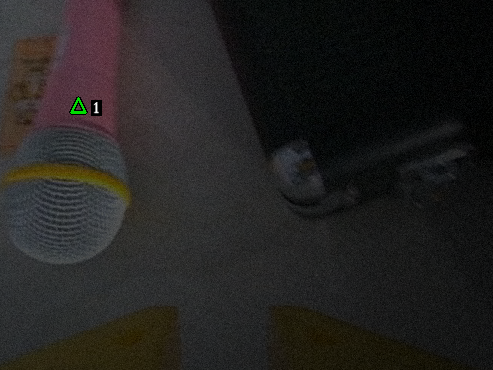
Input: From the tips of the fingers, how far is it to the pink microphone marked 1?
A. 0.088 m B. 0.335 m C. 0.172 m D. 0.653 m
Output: C
